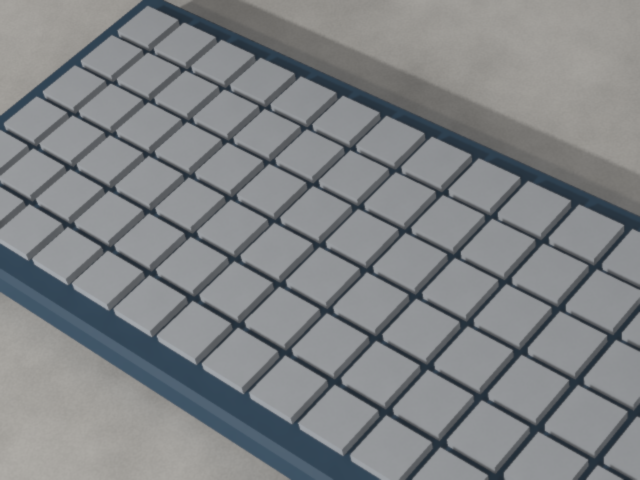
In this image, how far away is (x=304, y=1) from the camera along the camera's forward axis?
23.13 inches

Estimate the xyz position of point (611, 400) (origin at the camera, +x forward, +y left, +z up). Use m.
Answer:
(0.427, -0.080, -0.044)

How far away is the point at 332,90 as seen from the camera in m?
0.530

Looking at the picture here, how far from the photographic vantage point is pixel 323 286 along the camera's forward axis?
46.7cm

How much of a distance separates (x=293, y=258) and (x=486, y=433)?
0.090 metres

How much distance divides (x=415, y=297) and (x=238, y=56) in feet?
0.426

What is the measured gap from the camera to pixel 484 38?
0.557m

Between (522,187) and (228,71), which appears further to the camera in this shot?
(228,71)

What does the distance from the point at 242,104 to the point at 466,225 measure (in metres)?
0.098

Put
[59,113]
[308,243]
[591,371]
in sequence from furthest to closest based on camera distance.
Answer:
1. [59,113]
2. [308,243]
3. [591,371]

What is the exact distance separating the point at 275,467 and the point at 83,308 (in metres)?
0.084

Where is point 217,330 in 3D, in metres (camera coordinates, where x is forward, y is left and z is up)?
(0.462, 0.031, -0.027)

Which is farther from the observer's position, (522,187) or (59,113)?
(59,113)

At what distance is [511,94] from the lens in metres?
0.536

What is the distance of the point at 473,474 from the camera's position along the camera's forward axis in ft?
1.358

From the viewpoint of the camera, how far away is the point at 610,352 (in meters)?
0.434

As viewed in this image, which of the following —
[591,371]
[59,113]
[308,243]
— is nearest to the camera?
[591,371]

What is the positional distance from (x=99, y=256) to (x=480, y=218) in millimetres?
122

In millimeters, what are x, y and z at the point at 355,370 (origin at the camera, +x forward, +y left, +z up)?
(444, -10, -37)

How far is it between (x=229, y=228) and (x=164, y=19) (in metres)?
0.112

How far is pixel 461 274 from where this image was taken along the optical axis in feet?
1.515

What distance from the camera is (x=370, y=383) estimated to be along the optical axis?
0.440m

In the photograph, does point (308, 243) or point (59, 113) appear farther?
point (59, 113)
